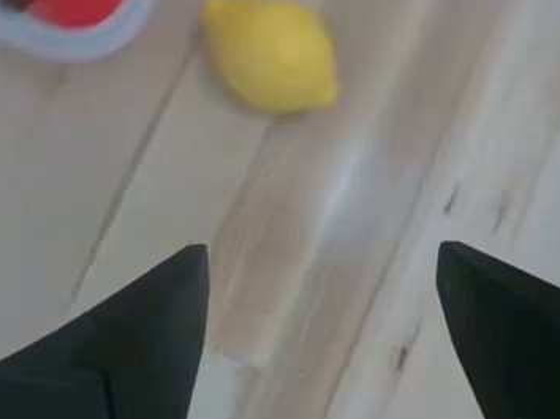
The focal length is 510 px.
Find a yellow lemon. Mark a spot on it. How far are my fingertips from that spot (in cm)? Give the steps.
Where the fingertips would meet: pixel (325, 262), depth ≈ 10.9 cm
Yellow lemon: pixel (268, 38), depth ≈ 19.3 cm
Forward = object depth - fingertip depth = 19.3 - 10.9 = 8.4 cm
Right of the fingertips ≈ -1.3 cm
Down from the fingertips ≈ -7.0 cm
Total distance = √(forward² + right² + down²) = √(8.4² + (-1.3)² + (-7.0)²) = 11.0 cm
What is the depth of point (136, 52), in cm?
22.3
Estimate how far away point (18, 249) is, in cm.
21.3
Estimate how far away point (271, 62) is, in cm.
19.3
